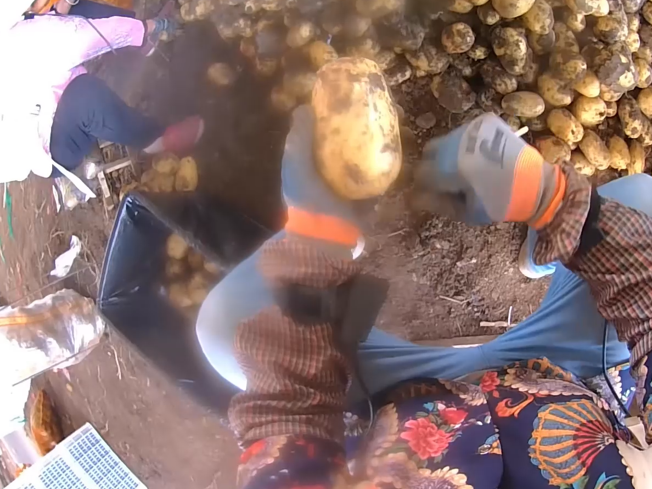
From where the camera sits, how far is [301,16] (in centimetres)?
65.0

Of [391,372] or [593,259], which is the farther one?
[391,372]

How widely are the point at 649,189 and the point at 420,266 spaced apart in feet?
1.78

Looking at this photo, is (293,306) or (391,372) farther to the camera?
(391,372)

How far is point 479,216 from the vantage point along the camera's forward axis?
0.27m

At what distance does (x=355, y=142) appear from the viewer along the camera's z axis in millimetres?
275

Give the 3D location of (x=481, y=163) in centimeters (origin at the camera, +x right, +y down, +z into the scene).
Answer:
(12.6, -6.7, 24.9)

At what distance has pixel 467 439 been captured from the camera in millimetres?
222

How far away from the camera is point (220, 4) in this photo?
29.10 inches

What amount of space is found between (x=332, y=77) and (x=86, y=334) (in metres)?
1.37

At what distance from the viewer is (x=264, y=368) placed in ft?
1.01

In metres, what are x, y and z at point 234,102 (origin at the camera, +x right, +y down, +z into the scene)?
(-0.268, -0.399, 0.875)

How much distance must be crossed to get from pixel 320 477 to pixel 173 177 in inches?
34.17

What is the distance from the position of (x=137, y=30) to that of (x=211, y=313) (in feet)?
2.87

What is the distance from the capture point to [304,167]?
0.978 feet

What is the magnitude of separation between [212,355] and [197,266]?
493 millimetres

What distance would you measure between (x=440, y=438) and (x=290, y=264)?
0.21 metres

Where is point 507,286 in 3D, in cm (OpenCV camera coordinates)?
(42.3, 10.2, 70.6)

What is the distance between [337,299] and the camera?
12.93 inches

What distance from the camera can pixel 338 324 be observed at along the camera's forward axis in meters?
0.33
